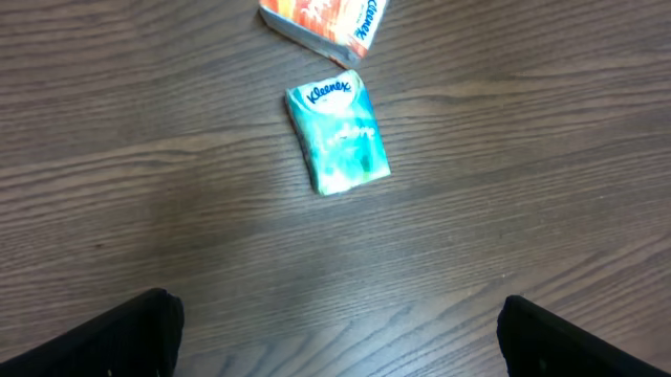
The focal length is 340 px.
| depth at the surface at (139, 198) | 23.2 centimeters |
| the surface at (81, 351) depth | 6.3 centimeters |
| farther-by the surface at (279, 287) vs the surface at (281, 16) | 3.9 centimeters |
